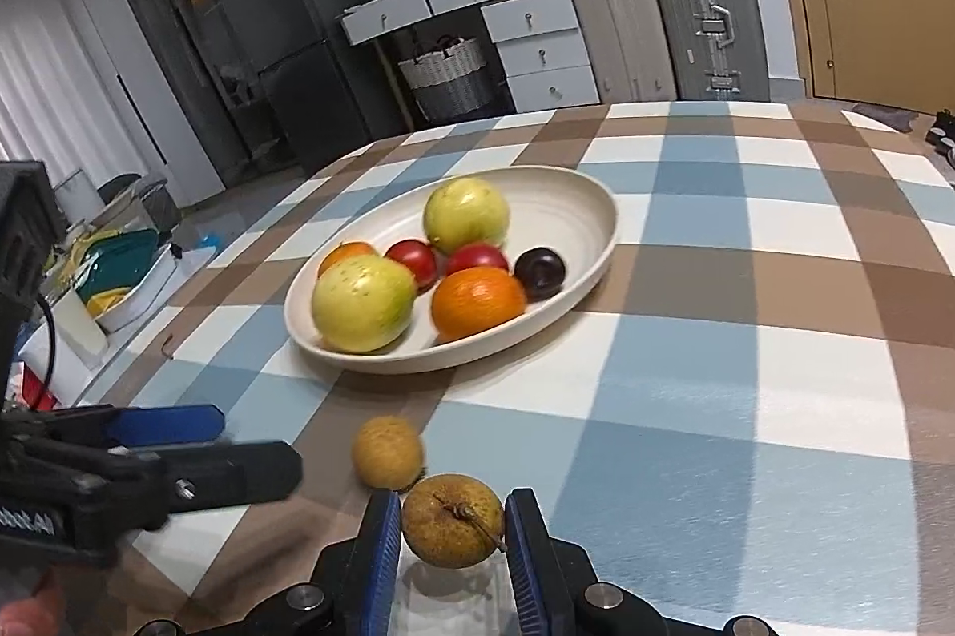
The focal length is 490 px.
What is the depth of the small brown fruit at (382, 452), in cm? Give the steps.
Physical span ≈ 2.7 cm
Edge pixels: (351, 452), (424, 452)
Apparent span = 424 - 351 = 73 px
Distance from the camera = focal length × physical span / apparent span = 490 × 2.7 / 73 = 18.1 cm
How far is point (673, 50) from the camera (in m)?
1.264
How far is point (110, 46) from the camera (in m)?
2.092
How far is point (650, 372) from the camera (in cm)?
18.9
